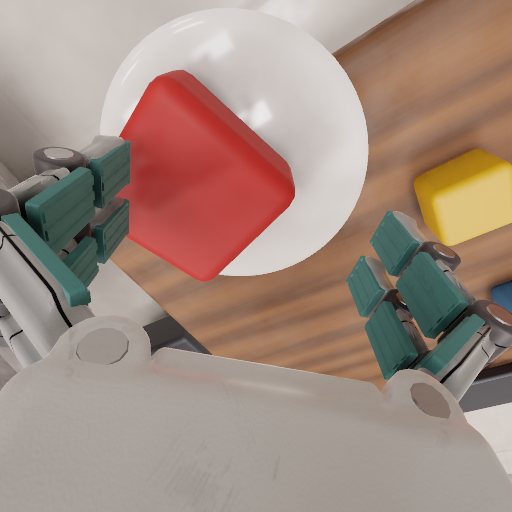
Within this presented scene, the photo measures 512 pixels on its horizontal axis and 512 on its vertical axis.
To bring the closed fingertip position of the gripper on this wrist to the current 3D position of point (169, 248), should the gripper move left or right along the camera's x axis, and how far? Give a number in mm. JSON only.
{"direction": "left", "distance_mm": 50}

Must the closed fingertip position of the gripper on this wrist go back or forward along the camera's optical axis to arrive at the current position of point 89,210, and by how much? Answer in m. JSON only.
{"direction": "back", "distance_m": 0.045}

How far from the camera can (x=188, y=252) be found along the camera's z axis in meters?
0.177

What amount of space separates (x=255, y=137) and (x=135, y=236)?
8.9cm

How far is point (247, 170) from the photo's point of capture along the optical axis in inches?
5.79

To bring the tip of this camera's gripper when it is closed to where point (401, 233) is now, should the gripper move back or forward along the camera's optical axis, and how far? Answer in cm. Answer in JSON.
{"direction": "back", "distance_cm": 1.9}

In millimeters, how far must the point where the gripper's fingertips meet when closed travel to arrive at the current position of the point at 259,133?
69

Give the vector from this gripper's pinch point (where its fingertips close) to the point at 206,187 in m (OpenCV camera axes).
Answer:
(-0.025, -0.018, 0.004)

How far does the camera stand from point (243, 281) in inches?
13.84

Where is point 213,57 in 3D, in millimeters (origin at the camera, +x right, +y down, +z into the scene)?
(-23, -108, 161)

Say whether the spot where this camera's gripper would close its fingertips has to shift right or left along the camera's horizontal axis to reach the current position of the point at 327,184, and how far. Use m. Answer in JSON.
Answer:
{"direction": "right", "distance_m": 0.050}

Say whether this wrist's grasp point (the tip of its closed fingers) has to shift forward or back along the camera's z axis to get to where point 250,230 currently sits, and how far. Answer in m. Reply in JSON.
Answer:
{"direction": "forward", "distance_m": 0.019}

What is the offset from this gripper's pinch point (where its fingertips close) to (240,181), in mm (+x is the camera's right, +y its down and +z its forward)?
(-7, -20, 2)

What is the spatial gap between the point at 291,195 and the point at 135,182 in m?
0.081

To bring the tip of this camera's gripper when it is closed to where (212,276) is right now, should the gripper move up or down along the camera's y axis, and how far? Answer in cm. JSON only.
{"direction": "down", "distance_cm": 3.1}

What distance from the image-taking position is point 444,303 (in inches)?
3.88

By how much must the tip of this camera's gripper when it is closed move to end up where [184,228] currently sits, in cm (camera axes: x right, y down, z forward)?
(-3.9, 0.2, 1.9)

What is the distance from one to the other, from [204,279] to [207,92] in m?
0.107

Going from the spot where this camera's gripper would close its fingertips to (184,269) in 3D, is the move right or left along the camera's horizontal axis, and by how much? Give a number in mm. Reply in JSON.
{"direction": "left", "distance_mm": 44}

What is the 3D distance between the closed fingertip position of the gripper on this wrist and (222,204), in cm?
2.2
